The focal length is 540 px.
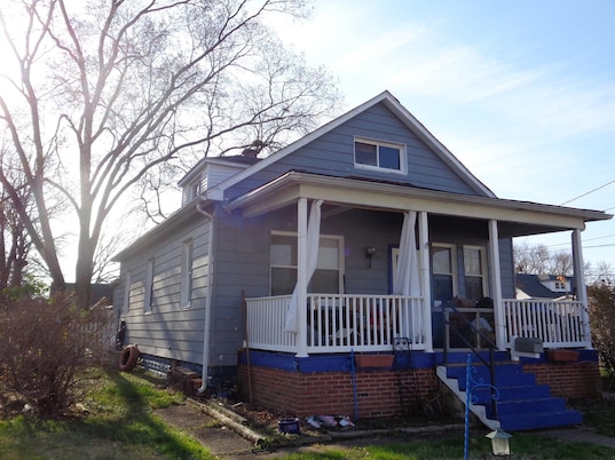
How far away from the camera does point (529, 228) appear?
1176cm

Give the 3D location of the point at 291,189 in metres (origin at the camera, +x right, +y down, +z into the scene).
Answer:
(-0.25, -0.63, 8.31)

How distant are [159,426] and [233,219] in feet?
13.5

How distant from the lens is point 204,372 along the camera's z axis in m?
9.75

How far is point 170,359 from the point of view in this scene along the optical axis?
12.7 meters

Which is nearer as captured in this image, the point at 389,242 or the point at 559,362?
the point at 559,362

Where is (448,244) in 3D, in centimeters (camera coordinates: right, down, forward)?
(322, 33, 1239)

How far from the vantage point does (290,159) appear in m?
11.3

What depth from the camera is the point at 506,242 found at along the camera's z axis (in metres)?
13.3

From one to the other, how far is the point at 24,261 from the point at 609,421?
2227 cm

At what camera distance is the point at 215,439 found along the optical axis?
22.3 ft

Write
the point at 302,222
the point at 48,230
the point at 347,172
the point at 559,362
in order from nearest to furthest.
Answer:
the point at 302,222, the point at 559,362, the point at 347,172, the point at 48,230

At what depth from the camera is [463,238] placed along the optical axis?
1254cm

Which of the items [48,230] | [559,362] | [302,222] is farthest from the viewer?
[48,230]

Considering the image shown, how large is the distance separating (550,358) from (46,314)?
836 cm

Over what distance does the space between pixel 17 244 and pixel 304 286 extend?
20.5 meters

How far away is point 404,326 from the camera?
28.7 ft

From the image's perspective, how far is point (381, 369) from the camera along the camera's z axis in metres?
8.20

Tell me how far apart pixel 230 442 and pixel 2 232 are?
66.5 feet

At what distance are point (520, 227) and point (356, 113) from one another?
14.2 feet

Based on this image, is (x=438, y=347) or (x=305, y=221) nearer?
(x=305, y=221)

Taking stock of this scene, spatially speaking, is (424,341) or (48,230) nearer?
(424,341)

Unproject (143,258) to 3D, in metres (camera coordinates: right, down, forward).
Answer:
(-5.02, 0.86, 16.34)
